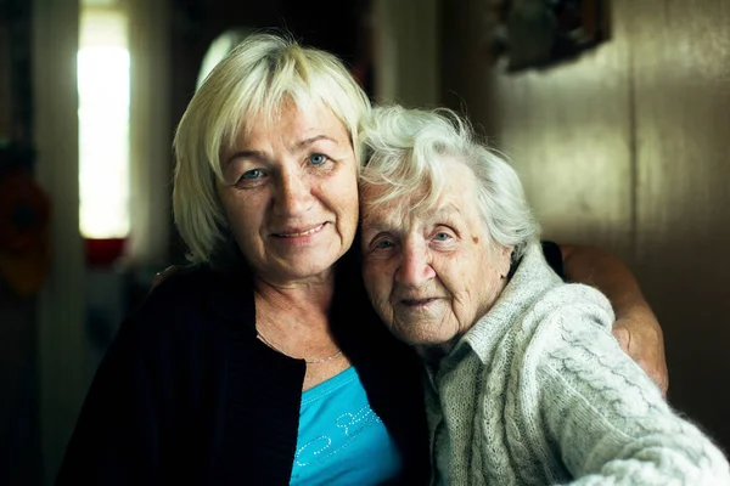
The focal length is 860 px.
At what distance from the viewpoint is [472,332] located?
138 cm

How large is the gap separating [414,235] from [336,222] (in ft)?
0.47

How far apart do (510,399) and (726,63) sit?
873 mm

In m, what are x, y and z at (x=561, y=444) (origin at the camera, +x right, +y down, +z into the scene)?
(0.27, 0.28, 1.18)

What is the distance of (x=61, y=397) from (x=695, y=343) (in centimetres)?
296

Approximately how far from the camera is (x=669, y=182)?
6.38 ft

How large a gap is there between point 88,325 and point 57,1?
5.28 ft

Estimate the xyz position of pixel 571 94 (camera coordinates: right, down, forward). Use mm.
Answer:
(613, -443, 2561)

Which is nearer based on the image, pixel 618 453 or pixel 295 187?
pixel 618 453

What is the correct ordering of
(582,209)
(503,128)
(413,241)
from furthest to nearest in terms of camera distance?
1. (503,128)
2. (582,209)
3. (413,241)

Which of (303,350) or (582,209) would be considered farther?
(582,209)

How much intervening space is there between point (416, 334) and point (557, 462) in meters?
0.33

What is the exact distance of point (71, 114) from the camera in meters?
3.82

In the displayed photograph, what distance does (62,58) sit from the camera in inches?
150

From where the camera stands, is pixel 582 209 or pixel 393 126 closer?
pixel 393 126

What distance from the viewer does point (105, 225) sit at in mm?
5992

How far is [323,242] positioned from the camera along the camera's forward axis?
1481 mm

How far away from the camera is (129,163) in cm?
588

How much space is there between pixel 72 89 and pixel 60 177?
1.31 ft

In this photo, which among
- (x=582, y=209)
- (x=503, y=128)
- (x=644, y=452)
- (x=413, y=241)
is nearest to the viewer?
(x=644, y=452)

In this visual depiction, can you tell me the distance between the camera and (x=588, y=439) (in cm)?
111

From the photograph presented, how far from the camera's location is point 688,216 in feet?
6.14

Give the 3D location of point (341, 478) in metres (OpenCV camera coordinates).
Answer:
(-0.04, 0.40, 1.46)
